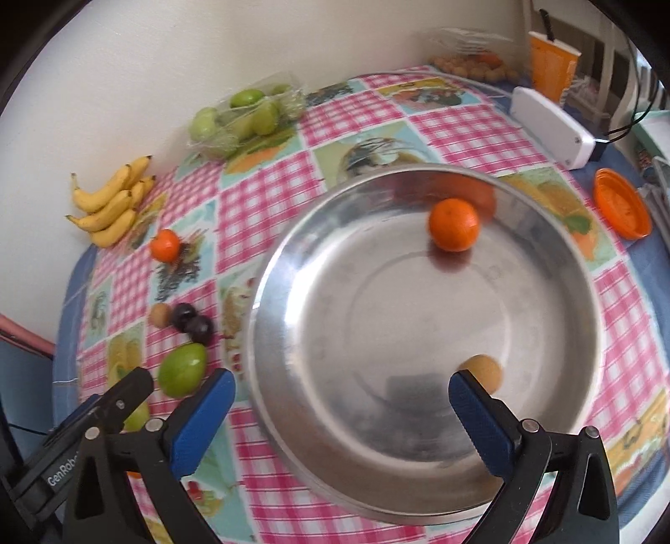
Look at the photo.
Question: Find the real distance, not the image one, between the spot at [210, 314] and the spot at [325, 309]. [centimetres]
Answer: roughly 11.4 cm

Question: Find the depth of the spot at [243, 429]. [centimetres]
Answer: Around 16.7 cm.

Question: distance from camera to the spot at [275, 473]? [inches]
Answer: About 5.8 in.

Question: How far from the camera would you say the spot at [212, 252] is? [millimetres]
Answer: Roughly 246 mm from the viewpoint.

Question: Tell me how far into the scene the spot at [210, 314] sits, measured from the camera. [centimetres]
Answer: About 21.6 cm.

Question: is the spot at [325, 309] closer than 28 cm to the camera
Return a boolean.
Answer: True

